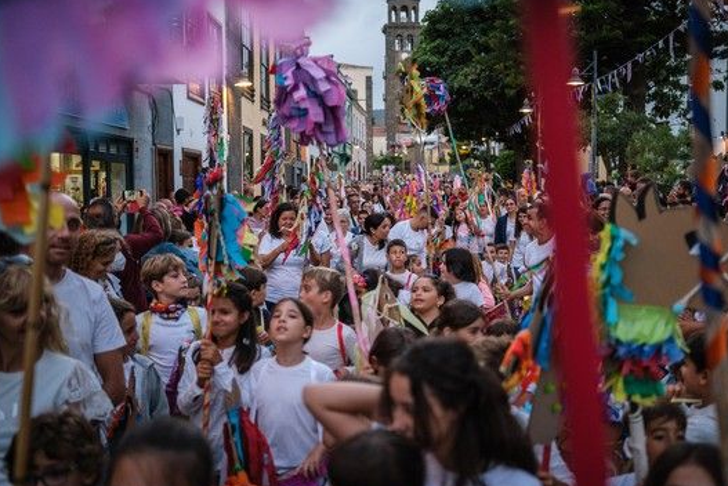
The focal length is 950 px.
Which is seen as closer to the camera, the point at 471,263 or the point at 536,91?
the point at 536,91

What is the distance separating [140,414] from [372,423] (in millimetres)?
2027

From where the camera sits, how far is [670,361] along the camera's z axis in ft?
9.15

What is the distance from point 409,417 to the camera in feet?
7.84

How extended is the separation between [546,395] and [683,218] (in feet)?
2.12

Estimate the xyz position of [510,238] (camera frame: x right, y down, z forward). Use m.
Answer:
(1.91, -0.06, 12.32)

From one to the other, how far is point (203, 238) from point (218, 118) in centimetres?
133

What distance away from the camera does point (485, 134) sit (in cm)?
3347

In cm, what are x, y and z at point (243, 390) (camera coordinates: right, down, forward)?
(-54, 66, 428)

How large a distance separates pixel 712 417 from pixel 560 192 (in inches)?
99.4

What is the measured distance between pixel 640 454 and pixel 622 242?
2.07ft

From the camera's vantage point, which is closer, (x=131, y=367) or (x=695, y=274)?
(x=695, y=274)

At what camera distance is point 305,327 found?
4351mm

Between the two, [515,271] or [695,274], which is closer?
[695,274]

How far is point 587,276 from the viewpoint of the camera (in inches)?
52.5

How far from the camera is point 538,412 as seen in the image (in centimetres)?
275

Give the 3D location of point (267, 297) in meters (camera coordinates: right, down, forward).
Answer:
(-0.79, 0.45, 7.76)

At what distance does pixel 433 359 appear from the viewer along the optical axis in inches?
94.4

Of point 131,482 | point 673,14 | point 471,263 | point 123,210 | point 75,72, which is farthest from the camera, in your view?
point 673,14

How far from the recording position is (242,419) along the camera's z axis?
3.96 metres

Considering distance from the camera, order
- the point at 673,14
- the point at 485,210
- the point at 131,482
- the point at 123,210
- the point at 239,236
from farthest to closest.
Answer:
1. the point at 673,14
2. the point at 485,210
3. the point at 123,210
4. the point at 239,236
5. the point at 131,482

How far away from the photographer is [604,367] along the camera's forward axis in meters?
2.76

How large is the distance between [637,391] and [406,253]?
569cm
